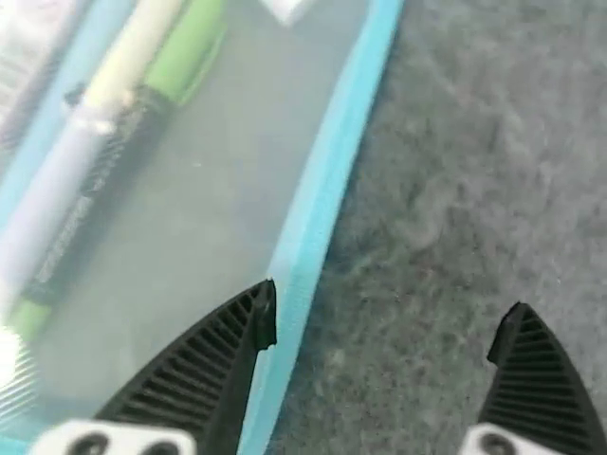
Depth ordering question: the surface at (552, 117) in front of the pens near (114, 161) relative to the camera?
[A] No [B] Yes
A
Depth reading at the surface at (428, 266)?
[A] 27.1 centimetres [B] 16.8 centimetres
B
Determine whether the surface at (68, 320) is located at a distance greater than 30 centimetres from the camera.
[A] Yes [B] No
B
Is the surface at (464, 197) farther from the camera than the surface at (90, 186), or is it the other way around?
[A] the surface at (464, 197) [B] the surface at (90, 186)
A
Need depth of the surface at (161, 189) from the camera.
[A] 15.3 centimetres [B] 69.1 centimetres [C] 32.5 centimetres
A
